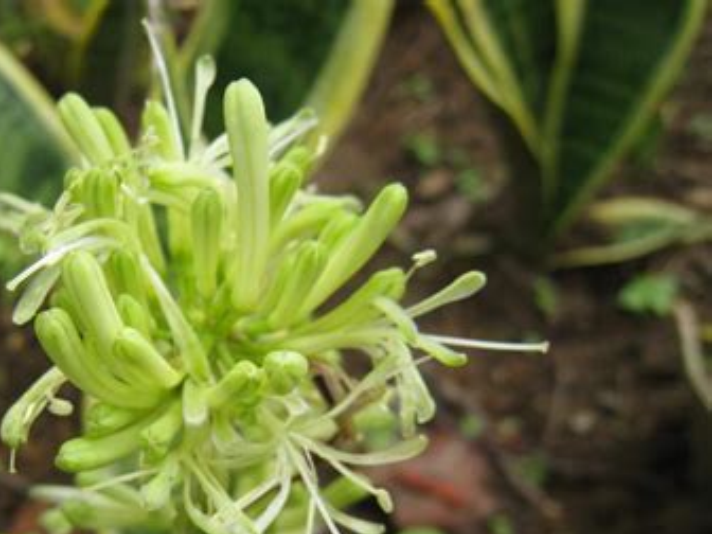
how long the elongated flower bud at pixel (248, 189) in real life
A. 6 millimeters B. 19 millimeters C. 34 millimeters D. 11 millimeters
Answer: C
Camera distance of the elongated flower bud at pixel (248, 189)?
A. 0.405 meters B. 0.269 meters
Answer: B
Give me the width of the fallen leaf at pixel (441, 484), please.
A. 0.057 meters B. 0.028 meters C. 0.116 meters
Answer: B
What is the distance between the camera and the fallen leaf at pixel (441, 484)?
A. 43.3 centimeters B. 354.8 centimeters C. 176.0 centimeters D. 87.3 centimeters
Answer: A
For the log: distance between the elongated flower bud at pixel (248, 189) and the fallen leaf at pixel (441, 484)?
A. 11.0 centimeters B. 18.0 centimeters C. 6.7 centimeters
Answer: B
